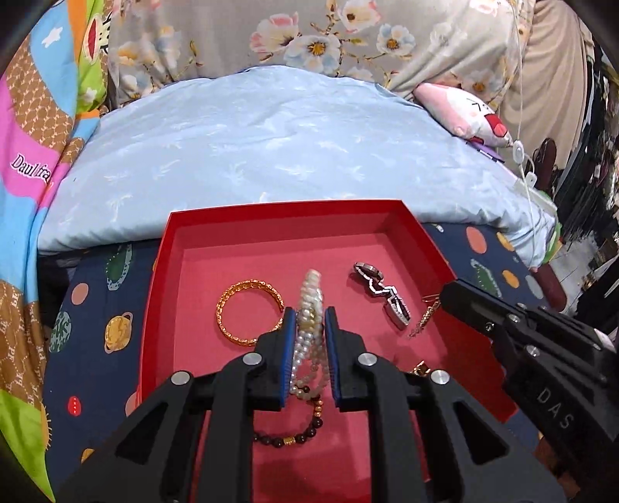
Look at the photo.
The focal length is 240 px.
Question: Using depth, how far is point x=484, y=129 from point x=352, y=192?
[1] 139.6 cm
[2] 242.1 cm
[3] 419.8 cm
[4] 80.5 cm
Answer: 4

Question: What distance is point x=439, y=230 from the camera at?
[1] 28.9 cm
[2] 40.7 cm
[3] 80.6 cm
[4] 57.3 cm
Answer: 1

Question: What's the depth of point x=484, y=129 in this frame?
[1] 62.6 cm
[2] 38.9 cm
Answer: 1

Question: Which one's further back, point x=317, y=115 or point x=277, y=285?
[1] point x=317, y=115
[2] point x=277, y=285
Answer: 1

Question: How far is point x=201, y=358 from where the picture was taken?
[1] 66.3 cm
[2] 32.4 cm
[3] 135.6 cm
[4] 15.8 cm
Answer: 4

